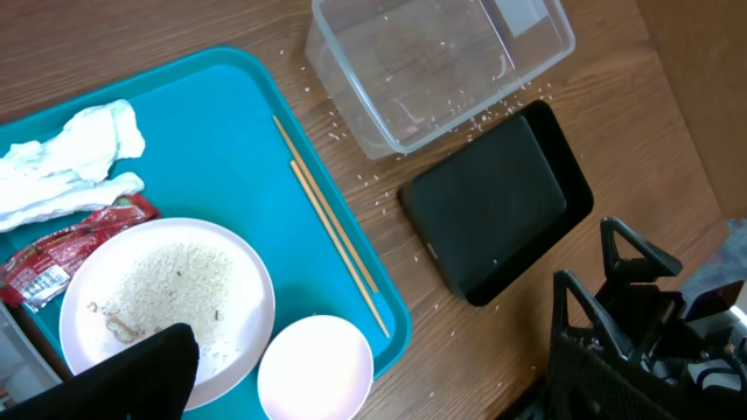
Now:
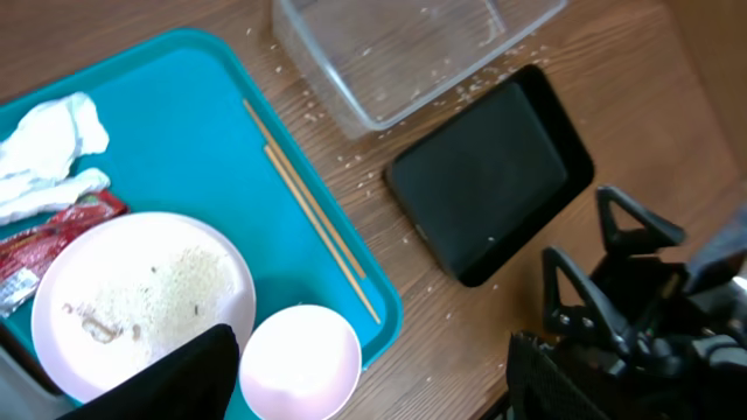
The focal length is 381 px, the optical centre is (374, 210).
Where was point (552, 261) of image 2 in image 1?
[563, 283]
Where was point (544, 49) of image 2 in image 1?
[549, 87]
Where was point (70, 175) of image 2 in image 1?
[108, 177]
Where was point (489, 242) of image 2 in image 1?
[494, 264]
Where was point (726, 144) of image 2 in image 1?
[709, 184]
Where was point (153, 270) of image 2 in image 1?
[178, 273]
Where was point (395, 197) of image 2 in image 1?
[408, 217]
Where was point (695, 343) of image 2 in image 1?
[690, 367]
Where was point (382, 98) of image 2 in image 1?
[402, 123]
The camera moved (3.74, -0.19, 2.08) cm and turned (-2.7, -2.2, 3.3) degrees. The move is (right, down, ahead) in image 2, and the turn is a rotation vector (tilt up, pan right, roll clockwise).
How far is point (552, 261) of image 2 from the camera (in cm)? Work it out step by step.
Match in image 1: (563, 283)
Lens distortion: small
Corrected for the turn = (563, 283) rotated by (2.7, 2.2, -3.3) degrees = (584, 254)
Disparity in x = 584 - 552 = 32 px
Pixels from centre = 584 - 374 = 210 px
Depth = (focal length * move right - pixels from centre * move ahead) / disparity = (381 * 3.74 - 210 * 2.08) / 32 = (1424.94 - 436.8) / 32 = 988.14 / 32 = 30.9 cm
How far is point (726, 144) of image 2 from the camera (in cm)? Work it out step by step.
Match in image 1: (709, 184)
Lens distortion: small
Corrected for the turn = (709, 184) rotated by (2.7, 2.2, -3.3) degrees = (735, 144)
Disparity in x = 735 - 726 = 9 px, too small to triangulate
Depth ≈ 69.1 cm
